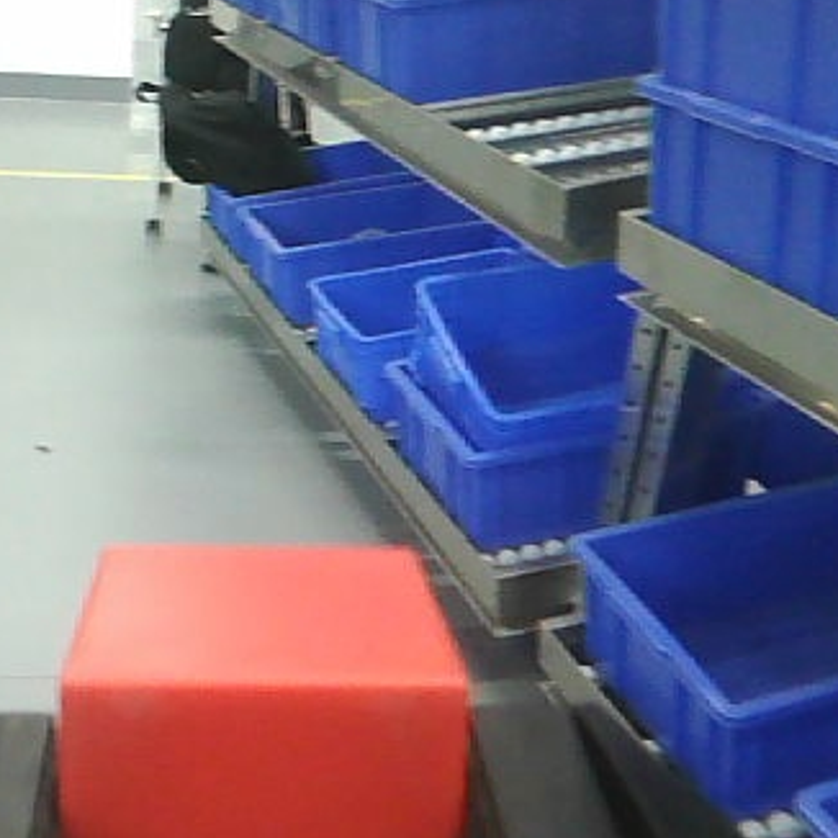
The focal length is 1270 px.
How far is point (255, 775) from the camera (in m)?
0.104
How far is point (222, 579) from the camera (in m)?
0.117
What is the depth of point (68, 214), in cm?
400.0
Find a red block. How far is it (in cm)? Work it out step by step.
Location: (266, 736)
Edges: (60, 789), (463, 789)
Size in the image = 463 − 60 = 403 px
Physical size ≈ 3.3 cm
Distance = focal length × physical size ÷ size in the image = 1270 × 3.3 ÷ 403 = 10.4 cm
